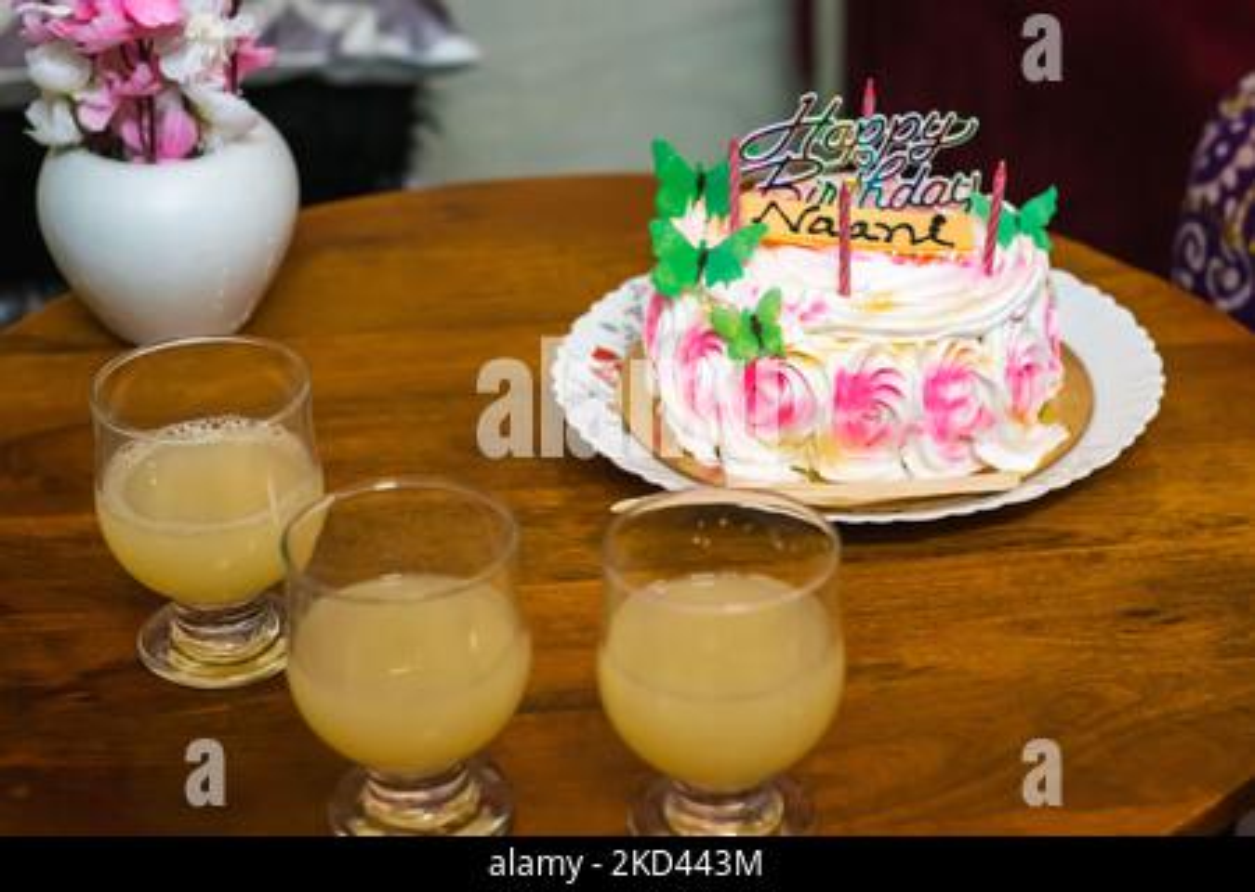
how far away is the scalloped gold cake base at column 966, row 489 from the camera in this shot
=> 1.22 m from the camera.
How far away from the viewer does the birthday cake at column 849, row 308 sit?
=> That's 1.24 m.
How far away does the glass of juice at column 204, row 494 sit from the point where this was shot?
=> Somewhere near 1.13 m.
How far is the pink candle at column 994, row 216 from me, looking through this camera?
=> The depth is 1.27 m.
what depth is the white ceramic vase at column 171, row 235 at
=> 1.36 m, roughly.
Is point column 910, row 745 in excess of 0.5 m from the lens?
=> yep
